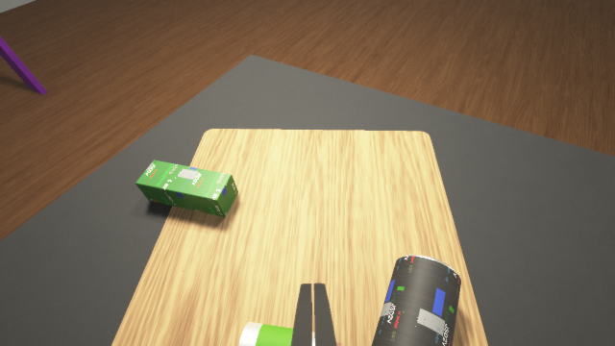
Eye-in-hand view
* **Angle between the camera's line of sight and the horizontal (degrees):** 50°
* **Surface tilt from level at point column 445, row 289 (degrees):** 26°
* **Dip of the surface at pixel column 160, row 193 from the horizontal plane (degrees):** 89°
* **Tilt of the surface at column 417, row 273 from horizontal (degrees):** 23°
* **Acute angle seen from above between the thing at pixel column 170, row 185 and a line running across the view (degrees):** 15°
